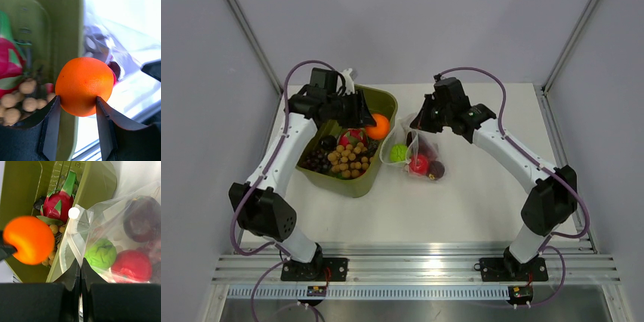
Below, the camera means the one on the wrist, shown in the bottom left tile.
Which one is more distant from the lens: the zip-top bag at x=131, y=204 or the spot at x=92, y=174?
zip-top bag at x=131, y=204
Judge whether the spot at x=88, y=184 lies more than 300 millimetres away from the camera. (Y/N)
N.
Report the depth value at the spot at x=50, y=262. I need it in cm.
36.5
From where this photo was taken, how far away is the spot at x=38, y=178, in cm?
43.0
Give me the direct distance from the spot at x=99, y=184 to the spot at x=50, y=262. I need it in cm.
23.3
